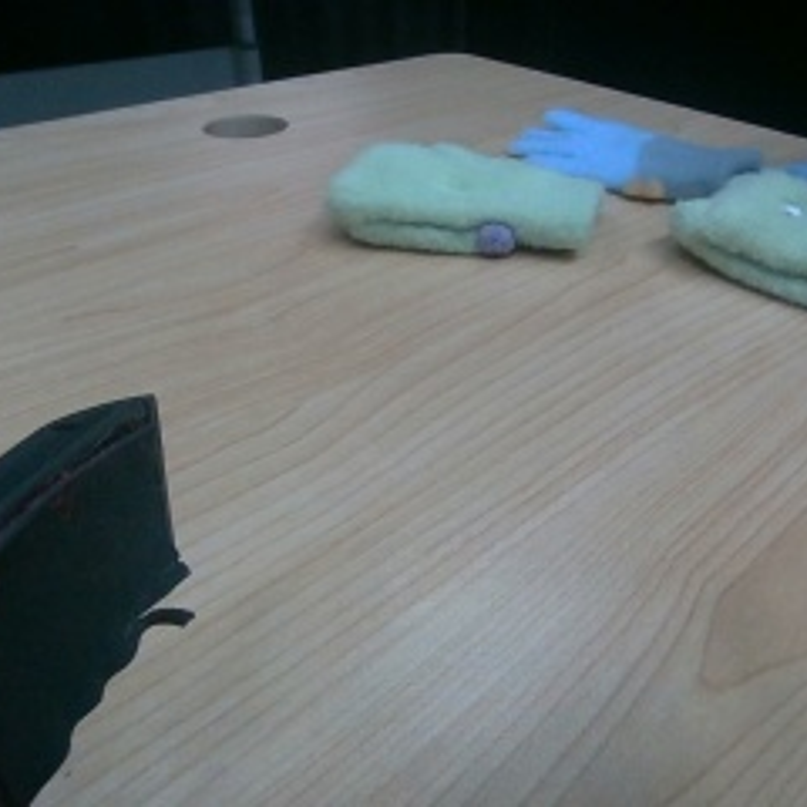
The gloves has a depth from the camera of 0.293 meters.
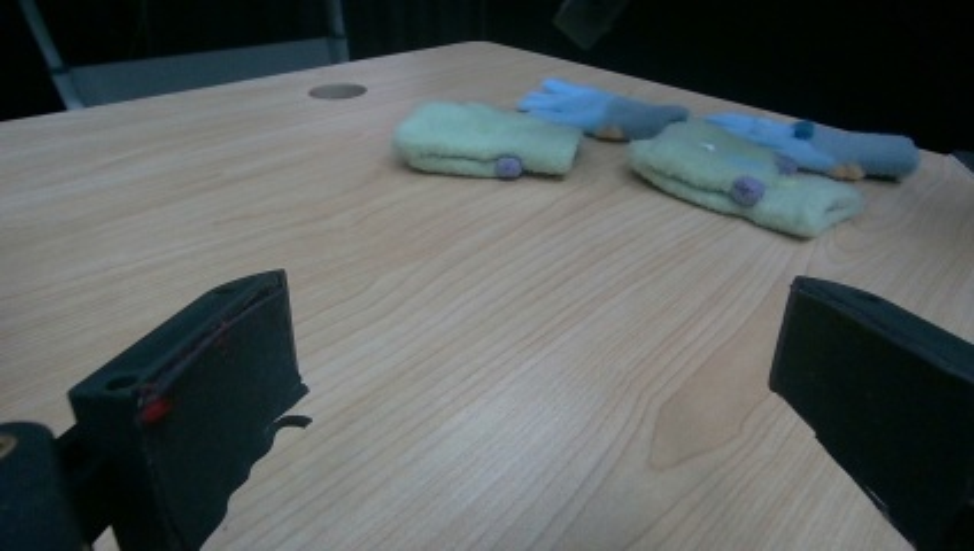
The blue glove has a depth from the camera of 0.321 meters.
